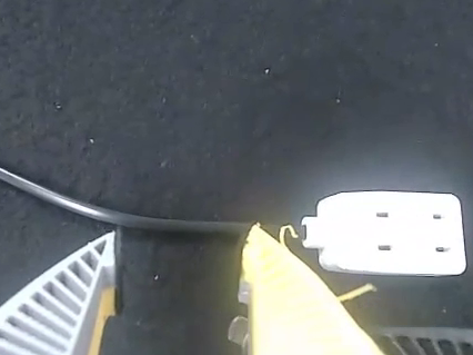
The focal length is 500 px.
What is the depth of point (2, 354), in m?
0.088
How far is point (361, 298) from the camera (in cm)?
18.9
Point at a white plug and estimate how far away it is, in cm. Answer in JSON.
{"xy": [405, 234], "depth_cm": 17.9}
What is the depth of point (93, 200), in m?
0.186
